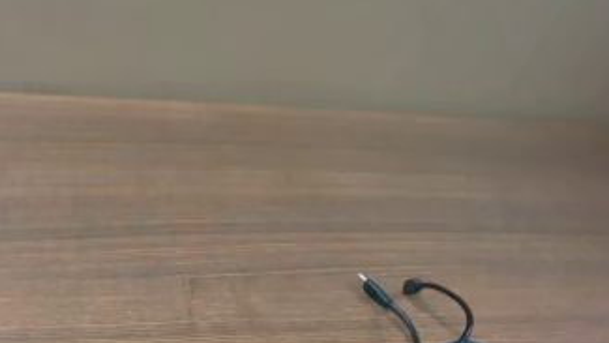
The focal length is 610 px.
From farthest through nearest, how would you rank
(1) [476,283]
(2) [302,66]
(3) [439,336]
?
(2) [302,66] > (1) [476,283] > (3) [439,336]

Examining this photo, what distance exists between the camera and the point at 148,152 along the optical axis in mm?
509

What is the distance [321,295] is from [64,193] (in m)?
0.201

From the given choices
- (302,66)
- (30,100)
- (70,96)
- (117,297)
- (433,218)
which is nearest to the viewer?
(117,297)

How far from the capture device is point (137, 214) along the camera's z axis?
429 mm

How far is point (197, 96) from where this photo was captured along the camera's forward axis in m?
0.635

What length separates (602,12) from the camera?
2.361 ft

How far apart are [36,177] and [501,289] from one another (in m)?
0.349

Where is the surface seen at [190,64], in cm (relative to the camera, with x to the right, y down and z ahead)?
(-11.8, -10.9, 61.6)

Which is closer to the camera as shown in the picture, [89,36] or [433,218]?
[433,218]

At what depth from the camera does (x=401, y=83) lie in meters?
0.695

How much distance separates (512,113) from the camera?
2.490 ft

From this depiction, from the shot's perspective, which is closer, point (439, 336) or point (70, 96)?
point (439, 336)

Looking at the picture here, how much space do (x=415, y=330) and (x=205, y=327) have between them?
13.0cm

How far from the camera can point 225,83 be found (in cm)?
63.7

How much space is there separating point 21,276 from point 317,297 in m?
0.184

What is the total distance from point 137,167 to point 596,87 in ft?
1.875

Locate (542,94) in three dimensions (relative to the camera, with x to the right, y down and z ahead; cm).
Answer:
(27.9, -9.1, 75.6)

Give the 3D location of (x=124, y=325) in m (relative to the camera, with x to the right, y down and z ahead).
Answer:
(-0.102, 0.087, 0.334)

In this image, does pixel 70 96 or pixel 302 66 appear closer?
pixel 70 96

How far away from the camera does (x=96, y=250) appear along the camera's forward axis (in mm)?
384

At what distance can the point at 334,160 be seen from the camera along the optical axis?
1.856 ft

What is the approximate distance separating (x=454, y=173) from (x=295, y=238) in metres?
0.215
